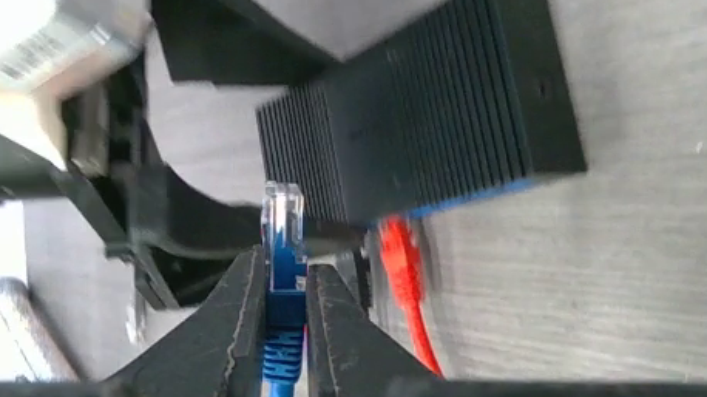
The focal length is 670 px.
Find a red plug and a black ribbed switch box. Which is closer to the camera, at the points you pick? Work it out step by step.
Red plug: at (399, 247), depth ~ 25.7 cm
Black ribbed switch box: at (429, 127), depth ~ 22.8 cm
Compare the depths: 22.8 < 25.7
Closer: black ribbed switch box
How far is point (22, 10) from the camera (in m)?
0.14
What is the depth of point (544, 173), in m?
0.20
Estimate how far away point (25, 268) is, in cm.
77.5
